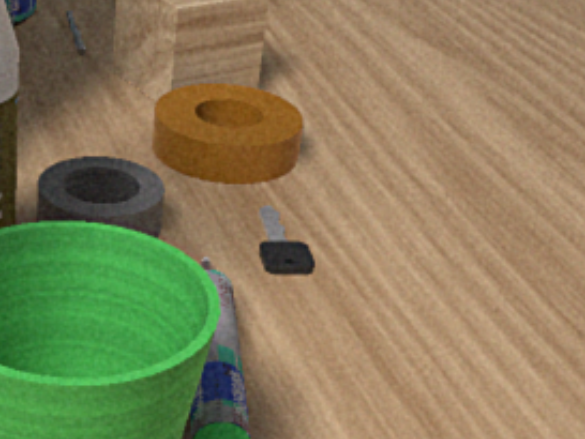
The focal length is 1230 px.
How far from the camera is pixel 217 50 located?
612mm

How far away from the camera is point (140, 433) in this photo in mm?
307

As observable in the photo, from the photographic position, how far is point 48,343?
363 millimetres

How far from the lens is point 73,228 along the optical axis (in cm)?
35.2

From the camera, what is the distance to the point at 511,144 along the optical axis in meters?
0.625

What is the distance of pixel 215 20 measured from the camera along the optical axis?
1.976 ft
